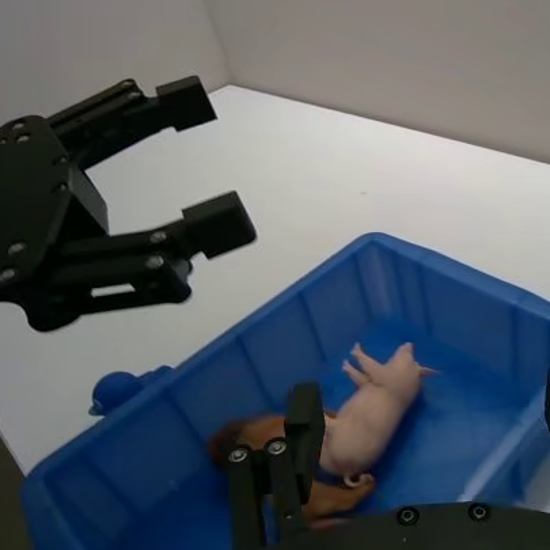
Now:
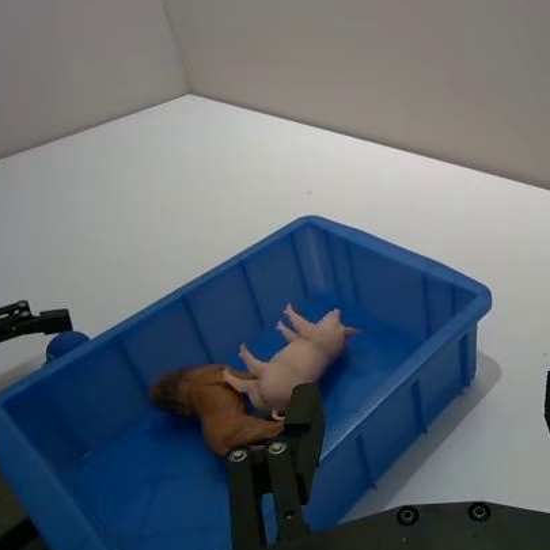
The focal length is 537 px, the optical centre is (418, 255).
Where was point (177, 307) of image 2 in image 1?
[231, 350]
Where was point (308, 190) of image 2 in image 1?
[364, 192]
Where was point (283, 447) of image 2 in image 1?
on the gripper
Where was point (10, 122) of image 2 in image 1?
hidden
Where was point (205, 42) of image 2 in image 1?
[247, 31]
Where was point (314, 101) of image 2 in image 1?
[364, 90]
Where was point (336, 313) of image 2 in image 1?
[408, 347]
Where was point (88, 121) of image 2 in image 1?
hidden
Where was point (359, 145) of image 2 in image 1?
[415, 138]
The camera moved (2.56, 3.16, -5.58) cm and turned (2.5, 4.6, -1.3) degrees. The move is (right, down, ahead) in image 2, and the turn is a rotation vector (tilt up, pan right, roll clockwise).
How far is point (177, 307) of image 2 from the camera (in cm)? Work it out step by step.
Same point in image 1: (231, 350)
Lens distortion: small
Without the rotation = (231, 350) rotated by (-2.5, -4.6, 1.3) degrees = (177, 373)
Disparity in y = 373 - 307 = 66 px
Pixels from centre = 373 - 255 = 118 px
Depth = (focal length · move down - pixels from centre · move ahead) / disparity = (537 · 3.16 - 118 · (-5.58)) / 66 = (1696.92 - (-658.44)) / 66 = 2355.36 / 66 = 35.7 cm
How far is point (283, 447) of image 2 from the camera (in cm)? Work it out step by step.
Same point in image 1: it moves with the camera, so can't triangulate
Depth by eye ≈ 14.6 cm
